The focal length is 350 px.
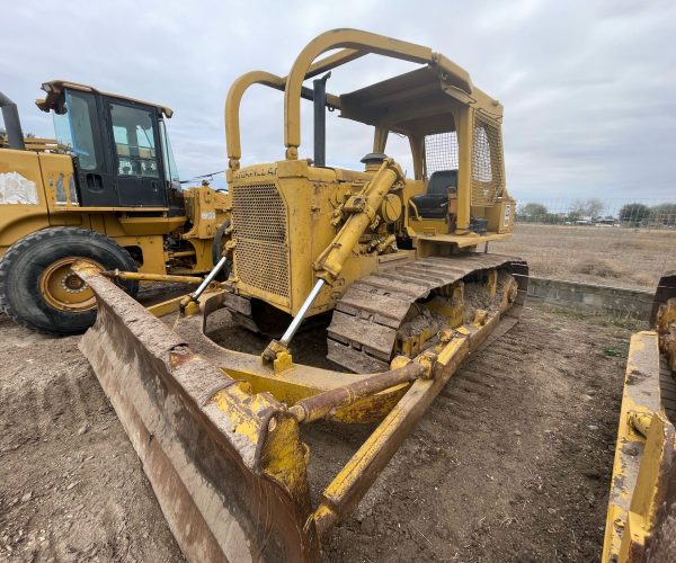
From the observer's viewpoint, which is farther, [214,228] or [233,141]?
[214,228]

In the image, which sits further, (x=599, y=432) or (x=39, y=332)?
(x=39, y=332)

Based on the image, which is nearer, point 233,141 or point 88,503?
point 88,503

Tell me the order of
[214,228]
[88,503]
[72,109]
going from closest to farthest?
[88,503] < [72,109] < [214,228]

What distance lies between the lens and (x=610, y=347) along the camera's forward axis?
14.3ft

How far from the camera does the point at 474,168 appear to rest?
3.97 meters

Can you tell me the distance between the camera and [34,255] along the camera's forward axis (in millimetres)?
4062

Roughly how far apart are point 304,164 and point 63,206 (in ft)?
13.4

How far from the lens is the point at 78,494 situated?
2.01 m

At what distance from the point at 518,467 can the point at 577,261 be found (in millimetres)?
9988

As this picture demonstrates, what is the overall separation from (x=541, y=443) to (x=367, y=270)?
190cm

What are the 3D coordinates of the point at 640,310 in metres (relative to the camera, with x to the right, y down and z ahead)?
(4.65, 0.44, 5.42)

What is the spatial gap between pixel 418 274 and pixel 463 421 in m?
1.27

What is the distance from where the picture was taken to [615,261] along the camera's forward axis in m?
10.7

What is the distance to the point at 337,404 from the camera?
5.26 feet

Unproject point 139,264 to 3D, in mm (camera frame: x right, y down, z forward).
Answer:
(-3251, -285, 5762)

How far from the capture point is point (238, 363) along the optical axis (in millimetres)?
2355

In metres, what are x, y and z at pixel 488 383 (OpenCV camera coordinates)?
(1.45, 0.98, 3.39)

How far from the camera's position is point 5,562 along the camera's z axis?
1631 mm

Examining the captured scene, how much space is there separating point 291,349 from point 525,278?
3.71 m

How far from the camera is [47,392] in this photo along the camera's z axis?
3004 mm

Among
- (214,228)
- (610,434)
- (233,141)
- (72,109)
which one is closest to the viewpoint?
(610,434)

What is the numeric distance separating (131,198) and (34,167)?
3.88 ft
